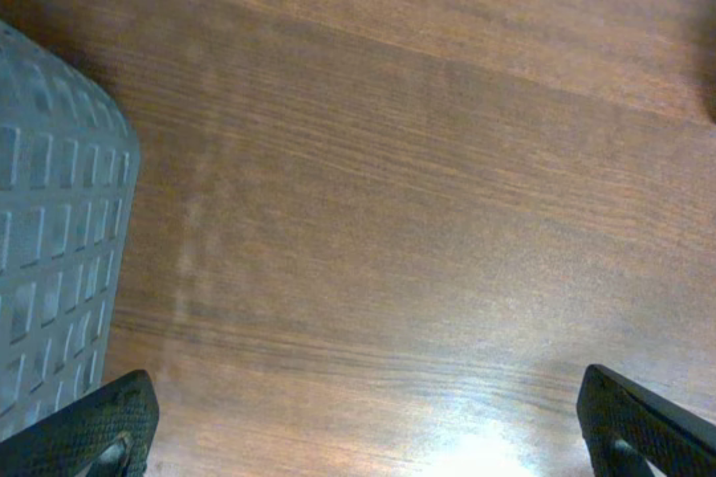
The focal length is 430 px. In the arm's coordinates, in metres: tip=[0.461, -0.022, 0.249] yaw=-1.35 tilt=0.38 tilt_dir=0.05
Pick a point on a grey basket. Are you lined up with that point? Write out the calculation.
Grey basket: pixel (41, 139)
Spot straight below the gripper: (349, 253)
Gap right in the image ≈ -0.146 m
Gap up in the image ≈ 0.069 m
Image right, in the arm's axes = (cos(yaw), sin(yaw)) = (cos(-1.35), sin(-1.35)) = (0.219, -0.976)
Image up, in the arm's axes = (-sin(yaw), cos(yaw)) = (0.976, 0.219)
Move = gap right × image right + gap up × image up = -0.146 × (0.219, -0.976) + 0.069 × (0.976, 0.219) = (0.035, 0.158) m
New position = tip + move = (0.461, -0.022) + (0.035, 0.158) = (0.496, 0.136) m
Length of the move = √(0.035² + 0.158²) = 0.162 m
Lined up (within 0.02 m)? 0.162 ≥ 0.02, so no
